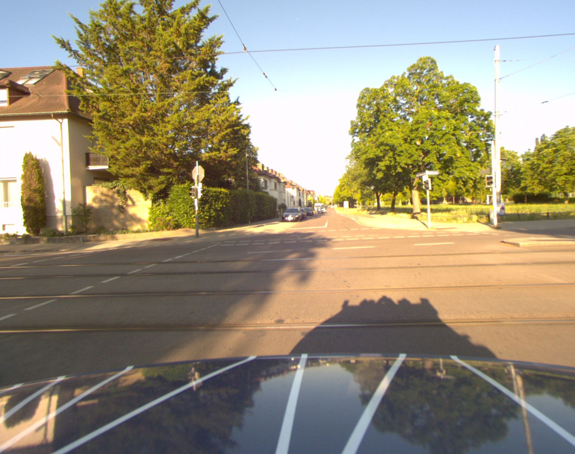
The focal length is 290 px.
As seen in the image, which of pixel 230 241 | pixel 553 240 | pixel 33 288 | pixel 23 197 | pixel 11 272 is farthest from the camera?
pixel 23 197

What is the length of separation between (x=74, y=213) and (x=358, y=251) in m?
16.8

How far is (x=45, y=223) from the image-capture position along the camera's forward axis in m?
18.2

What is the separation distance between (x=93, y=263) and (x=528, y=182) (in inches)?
2090

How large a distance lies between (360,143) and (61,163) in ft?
68.2

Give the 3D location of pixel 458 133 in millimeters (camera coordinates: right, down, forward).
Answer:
(11810, -6441, 18881)

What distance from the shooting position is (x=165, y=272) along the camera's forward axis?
26.3ft

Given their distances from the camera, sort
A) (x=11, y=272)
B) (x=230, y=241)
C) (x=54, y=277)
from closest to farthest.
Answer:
1. (x=54, y=277)
2. (x=11, y=272)
3. (x=230, y=241)

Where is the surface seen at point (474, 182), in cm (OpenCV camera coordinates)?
(1519, -363, 2239)

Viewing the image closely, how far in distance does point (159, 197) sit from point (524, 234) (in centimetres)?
2019

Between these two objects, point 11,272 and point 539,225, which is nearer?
point 11,272

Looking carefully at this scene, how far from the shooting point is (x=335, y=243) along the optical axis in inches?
498

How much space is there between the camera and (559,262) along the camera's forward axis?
22.7ft

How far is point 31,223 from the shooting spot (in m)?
17.6

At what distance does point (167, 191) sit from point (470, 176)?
68.8 ft

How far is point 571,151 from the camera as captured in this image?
113 feet

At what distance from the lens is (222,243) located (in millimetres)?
15172

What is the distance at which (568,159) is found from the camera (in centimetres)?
3686

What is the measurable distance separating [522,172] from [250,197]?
41.9 meters

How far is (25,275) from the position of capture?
8628 mm

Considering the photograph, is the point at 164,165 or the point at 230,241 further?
the point at 164,165

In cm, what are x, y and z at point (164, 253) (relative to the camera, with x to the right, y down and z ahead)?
(-485, 102, 1197)

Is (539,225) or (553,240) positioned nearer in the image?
(553,240)
